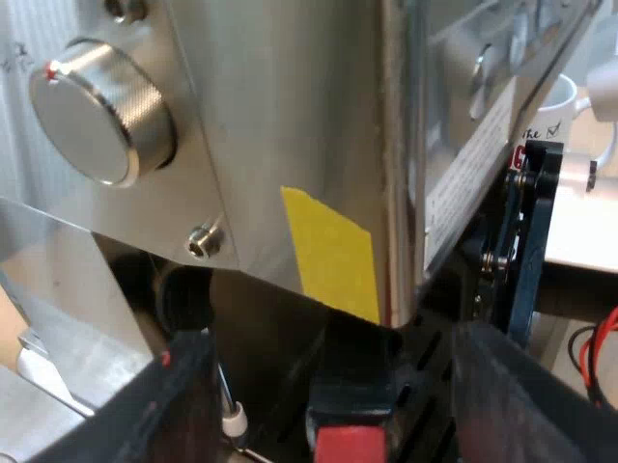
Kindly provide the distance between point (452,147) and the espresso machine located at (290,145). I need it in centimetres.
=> Roughly 4.3 centimetres.
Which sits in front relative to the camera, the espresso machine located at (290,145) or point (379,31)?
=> Point (379,31).
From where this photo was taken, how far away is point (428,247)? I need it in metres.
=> Roughly 0.153 metres.
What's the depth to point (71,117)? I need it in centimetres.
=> Roughly 15.4 centimetres.
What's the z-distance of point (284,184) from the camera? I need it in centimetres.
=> Roughly 14.6 centimetres.
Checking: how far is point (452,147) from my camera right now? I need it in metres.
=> Roughly 0.151 metres.
